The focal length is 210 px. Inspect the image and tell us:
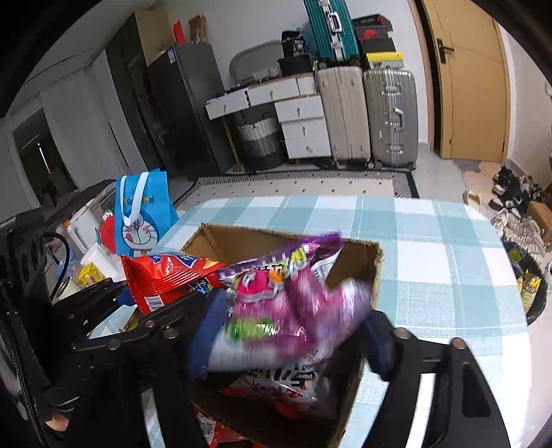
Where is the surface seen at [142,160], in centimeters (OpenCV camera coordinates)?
(-213.7, -117.0, 246.6)

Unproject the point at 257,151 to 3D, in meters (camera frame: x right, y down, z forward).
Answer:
(-0.281, -0.864, 1.955)

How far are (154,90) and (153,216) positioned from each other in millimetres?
2288

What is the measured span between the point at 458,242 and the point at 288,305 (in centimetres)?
33.8

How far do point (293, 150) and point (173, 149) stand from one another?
5.037 feet

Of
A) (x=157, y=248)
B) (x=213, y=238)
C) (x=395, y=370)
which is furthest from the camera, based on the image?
(x=157, y=248)

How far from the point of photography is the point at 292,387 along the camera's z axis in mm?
106

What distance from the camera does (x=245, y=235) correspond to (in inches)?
9.18

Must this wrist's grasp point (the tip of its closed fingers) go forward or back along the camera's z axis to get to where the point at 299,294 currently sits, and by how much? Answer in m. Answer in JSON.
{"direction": "back", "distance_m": 0.033}

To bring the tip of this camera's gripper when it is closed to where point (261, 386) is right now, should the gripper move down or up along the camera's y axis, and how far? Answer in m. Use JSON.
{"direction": "down", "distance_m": 0.059}

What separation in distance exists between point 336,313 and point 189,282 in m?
0.126

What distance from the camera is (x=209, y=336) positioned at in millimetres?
78

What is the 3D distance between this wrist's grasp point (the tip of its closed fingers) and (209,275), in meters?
0.074

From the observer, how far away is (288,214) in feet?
1.443

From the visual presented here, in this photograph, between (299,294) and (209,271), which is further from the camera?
(209,271)

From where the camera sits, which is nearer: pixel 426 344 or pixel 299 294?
pixel 426 344

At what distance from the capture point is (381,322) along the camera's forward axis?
8.1 centimetres

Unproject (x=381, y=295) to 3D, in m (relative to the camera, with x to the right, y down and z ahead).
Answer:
(0.125, 0.074, 0.251)

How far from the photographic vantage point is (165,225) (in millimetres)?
557

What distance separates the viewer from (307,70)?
4.385 ft

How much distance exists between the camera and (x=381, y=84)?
1124 mm

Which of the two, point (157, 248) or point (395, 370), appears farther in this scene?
point (157, 248)

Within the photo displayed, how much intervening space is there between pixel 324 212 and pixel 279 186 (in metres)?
1.417

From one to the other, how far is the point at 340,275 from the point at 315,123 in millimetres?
1741

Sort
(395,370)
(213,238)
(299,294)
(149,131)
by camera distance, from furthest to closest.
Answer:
(149,131) > (213,238) > (299,294) > (395,370)

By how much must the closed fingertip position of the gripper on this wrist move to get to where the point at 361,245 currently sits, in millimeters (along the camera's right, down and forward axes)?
(65, -30, 46)

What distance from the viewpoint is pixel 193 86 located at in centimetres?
157.1
